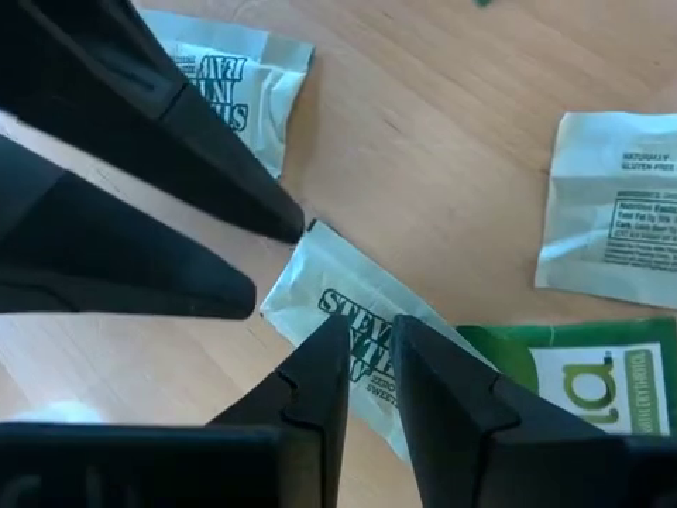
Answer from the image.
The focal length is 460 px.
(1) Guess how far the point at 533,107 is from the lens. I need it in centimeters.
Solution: 9.1
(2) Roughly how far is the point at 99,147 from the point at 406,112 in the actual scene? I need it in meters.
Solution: 0.063
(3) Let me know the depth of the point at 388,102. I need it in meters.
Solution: 0.103
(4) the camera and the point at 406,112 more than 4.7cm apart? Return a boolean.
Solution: true
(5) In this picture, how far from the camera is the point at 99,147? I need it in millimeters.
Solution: 72
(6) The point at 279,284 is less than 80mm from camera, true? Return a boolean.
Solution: false
